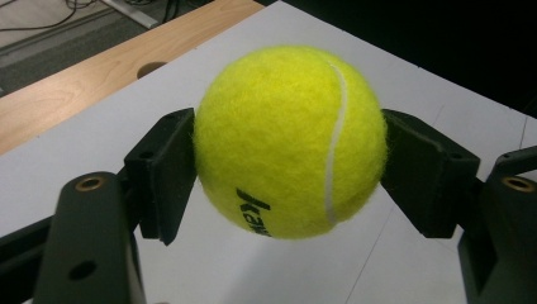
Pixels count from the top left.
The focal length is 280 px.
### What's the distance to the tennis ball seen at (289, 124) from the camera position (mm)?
78

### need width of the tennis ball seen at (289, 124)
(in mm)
65

